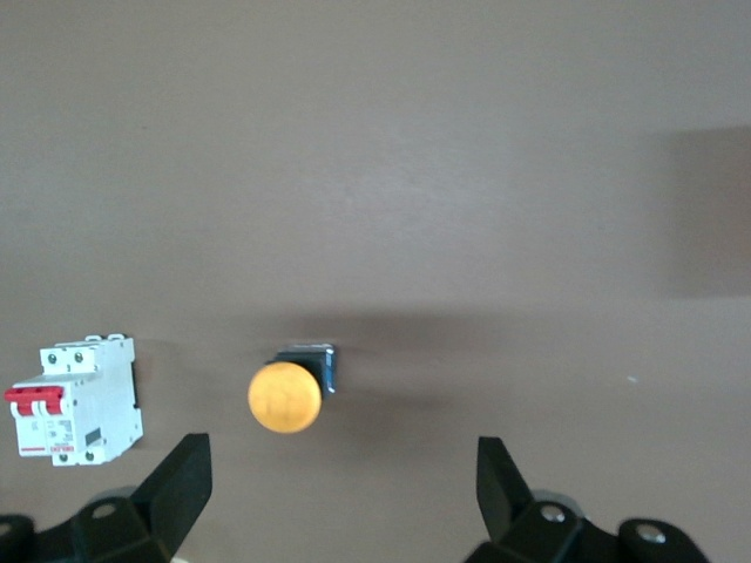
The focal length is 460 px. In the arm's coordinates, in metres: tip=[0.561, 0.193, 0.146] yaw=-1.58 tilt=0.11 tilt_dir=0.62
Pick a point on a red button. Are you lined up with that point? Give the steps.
Red button: at (21, 395)
Spot straight below the gripper: (375, 362)
Gap right in the picture ≈ -0.200 m
Gap up in the picture ≈ -0.005 m
Picture right, in the arm's axes = (cos(yaw), sin(yaw)) = (cos(-1.58), sin(-1.58)) = (-0.009, -1.000)
Picture up, in the arm's axes = (-sin(yaw), cos(yaw)) = (1.000, -0.009)
Move = gap right * picture right + gap up * picture up = -0.200 * (-0.009, -1.000) + (-0.005) * (1.000, -0.009) = (-0.003, 0.200) m
Target = tip + move = (0.561, 0.193) + (-0.003, 0.200) = (0.558, 0.393) m
Length of the move = sqrt((-0.003)^2 + 0.200^2) = 0.200 m
Lined up (within 0.02 m)? 0.200 >= 0.02, so no
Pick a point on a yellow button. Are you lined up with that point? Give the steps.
Yellow button: at (283, 392)
Spot straight below the gripper: (375, 362)
Gap right in the picture ≈ -0.044 m
Gap up in the picture ≈ 0.000 m
Picture right, in the arm's axes = (cos(yaw), sin(yaw)) = (cos(-1.58), sin(-1.58)) = (-0.009, -1.000)
Picture up, in the arm's axes = (-sin(yaw), cos(yaw)) = (1.000, -0.009)
Move = gap right * picture right + gap up * picture up = -0.044 * (-0.009, -1.000) + 0.000 * (1.000, -0.009) = (0.000, 0.044) m
Target = tip + move = (0.561, 0.193) + (0.000, 0.044) = (0.561, 0.237) m
Length of the move = sqrt(0.000^2 + 0.044^2) = 0.044 m
Lined up (within 0.02 m)? 0.044 >= 0.02, so no
